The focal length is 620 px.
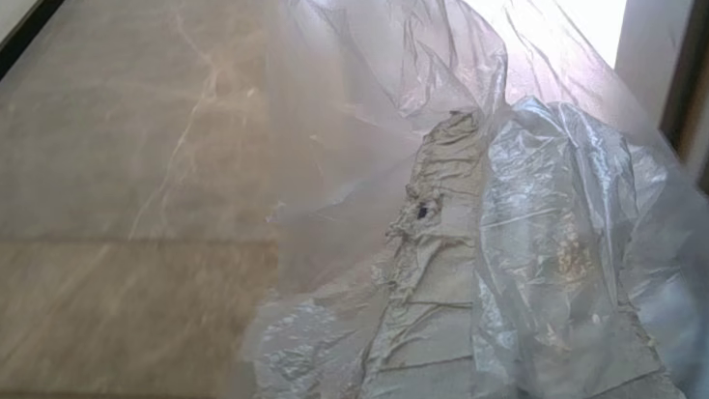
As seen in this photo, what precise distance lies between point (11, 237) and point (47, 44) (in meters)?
0.551

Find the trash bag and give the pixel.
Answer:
(434, 111)

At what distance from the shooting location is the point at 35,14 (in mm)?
1481

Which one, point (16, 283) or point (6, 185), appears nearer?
point (16, 283)

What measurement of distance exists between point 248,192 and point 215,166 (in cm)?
9.3

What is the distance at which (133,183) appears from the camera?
112.2 centimetres

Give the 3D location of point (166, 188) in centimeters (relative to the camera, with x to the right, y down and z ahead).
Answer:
(-30.9, -1.9, 109.9)

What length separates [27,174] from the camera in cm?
117.9

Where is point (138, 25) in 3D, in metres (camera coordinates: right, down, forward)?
(-0.475, -0.390, 1.452)

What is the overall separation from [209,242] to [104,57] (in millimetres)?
606

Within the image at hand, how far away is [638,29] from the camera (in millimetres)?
514

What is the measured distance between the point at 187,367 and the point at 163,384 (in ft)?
0.115

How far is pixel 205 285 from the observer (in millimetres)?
958

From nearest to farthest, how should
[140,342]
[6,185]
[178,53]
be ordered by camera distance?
[140,342], [6,185], [178,53]

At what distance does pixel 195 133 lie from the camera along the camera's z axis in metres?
1.182

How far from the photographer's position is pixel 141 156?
116.5 cm

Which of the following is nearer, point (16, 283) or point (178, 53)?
point (16, 283)

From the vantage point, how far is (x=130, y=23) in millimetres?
1462
